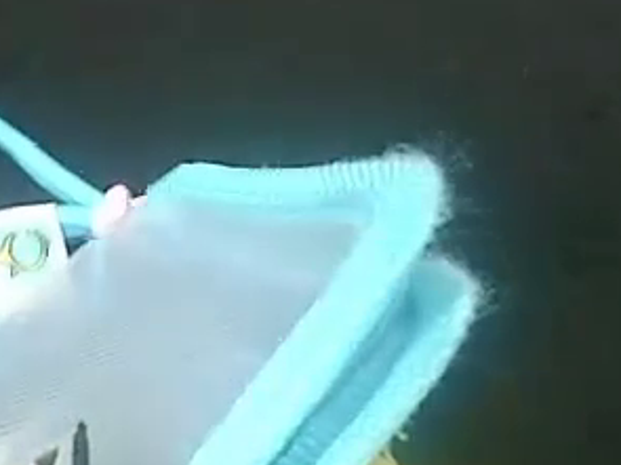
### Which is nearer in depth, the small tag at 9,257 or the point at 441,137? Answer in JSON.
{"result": "small tag at 9,257"}

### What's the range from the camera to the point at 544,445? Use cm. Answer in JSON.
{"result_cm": 25.8}

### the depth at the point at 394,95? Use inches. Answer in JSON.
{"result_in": 12.5}

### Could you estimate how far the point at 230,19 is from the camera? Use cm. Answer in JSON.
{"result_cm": 32.6}

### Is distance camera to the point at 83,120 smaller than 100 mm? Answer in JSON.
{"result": false}

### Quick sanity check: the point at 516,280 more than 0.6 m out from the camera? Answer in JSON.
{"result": false}

